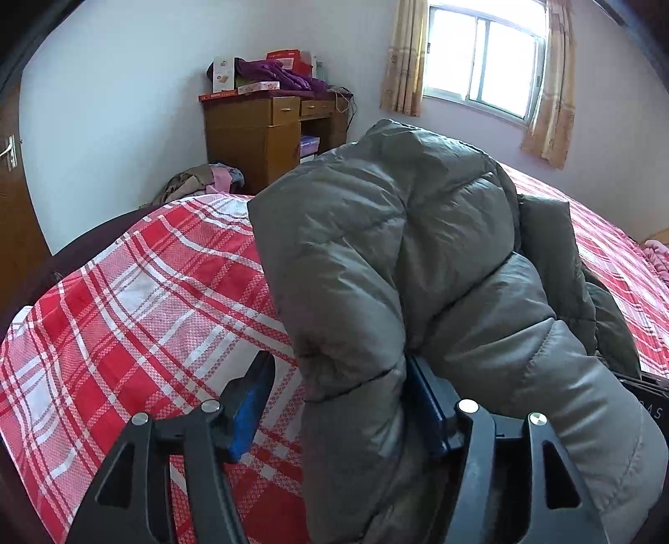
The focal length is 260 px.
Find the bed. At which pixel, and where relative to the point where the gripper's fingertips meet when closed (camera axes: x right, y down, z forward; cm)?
(138, 293), offset (-18.3, -3.0, 5.6)

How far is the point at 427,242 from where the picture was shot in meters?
0.114

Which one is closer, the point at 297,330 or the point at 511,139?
the point at 297,330

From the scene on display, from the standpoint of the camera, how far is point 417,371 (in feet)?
0.300

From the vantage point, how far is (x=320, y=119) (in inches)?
66.30

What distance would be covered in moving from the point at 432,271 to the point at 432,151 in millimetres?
71

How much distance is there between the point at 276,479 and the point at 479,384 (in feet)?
0.350

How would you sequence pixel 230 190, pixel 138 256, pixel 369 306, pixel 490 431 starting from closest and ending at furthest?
pixel 490 431 < pixel 369 306 < pixel 138 256 < pixel 230 190

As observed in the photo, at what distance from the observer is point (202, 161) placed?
1.406m

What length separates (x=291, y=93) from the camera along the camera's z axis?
1.153 m

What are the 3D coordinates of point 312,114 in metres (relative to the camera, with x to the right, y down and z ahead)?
(-0.163, -1.176, 1.450)

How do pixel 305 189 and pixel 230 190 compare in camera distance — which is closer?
pixel 305 189

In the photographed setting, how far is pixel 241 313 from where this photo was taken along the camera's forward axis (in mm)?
183

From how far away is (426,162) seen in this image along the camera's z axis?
0.123m

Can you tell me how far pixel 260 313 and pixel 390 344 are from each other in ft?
0.390

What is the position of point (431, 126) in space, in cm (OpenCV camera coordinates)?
(78.5, -134.2, 172.6)

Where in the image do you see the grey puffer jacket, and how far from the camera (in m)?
(418, 268), 0.111 m

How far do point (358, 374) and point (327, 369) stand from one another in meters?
0.012

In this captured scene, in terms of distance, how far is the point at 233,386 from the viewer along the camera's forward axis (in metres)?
0.082
